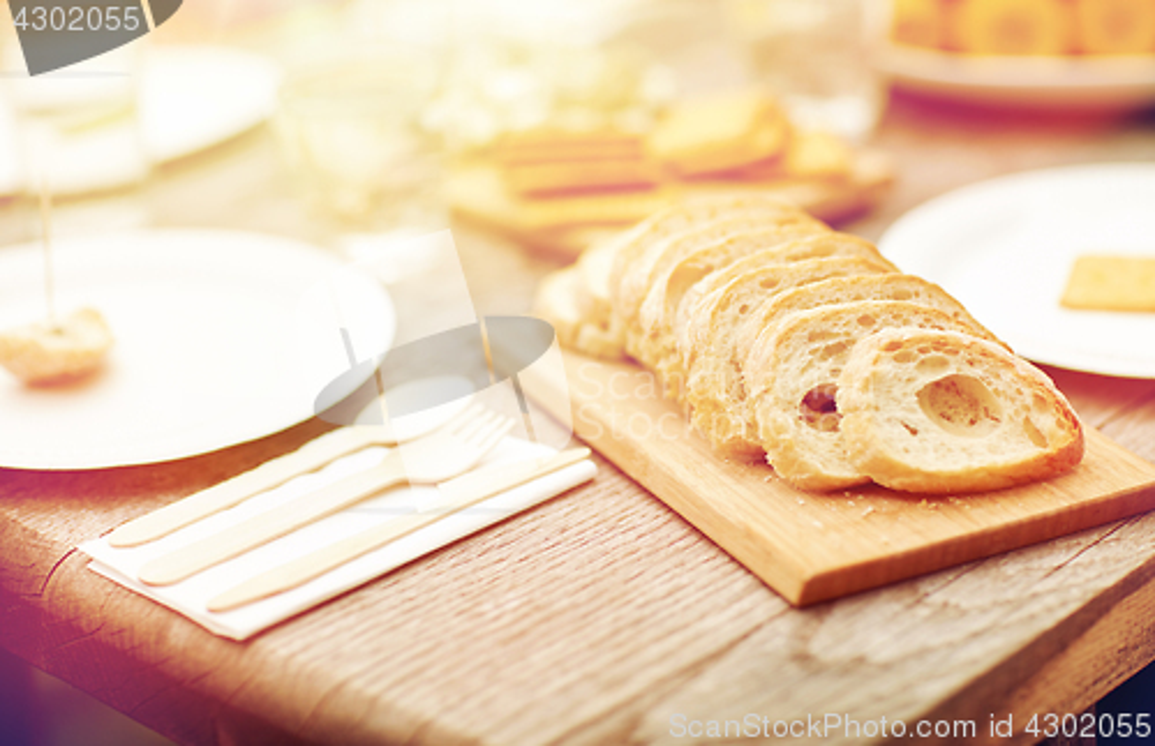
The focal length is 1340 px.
Which is farther from the spot the photo was taken from, the white napkin or the wooden cutting board at pixel (636, 206)?
the wooden cutting board
I need to know which of point (294, 317) and point (363, 567) is farther from the camera.
point (294, 317)
Estimate how far from the lens point (980, 232) is. No need to be exact. Spell it out.
seventy-five centimetres
Guess how far point (818, 573) is from the lens. No need to be exact. Spell it out.
forty-seven centimetres
What distance separates the wooden cutting board at pixel (636, 206) from the white napkin at pixel (324, 534)? No need to be exact. Spell it out.
thirty-five centimetres
